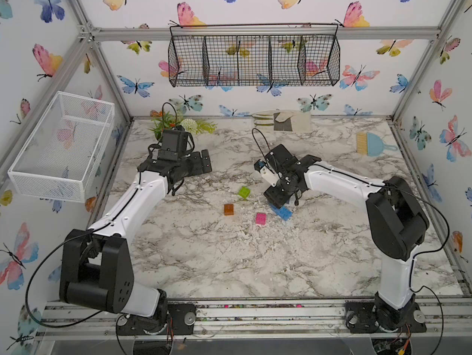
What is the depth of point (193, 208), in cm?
96.7
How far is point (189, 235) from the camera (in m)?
0.903
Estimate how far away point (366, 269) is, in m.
0.841
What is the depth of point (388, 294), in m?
0.635
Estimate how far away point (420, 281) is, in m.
0.821
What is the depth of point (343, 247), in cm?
88.2
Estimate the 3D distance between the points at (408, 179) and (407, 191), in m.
0.591
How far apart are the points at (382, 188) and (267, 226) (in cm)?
47.2
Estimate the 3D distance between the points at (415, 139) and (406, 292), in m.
0.714
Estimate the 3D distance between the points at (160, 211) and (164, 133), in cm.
39.2
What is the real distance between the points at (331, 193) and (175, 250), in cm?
53.0
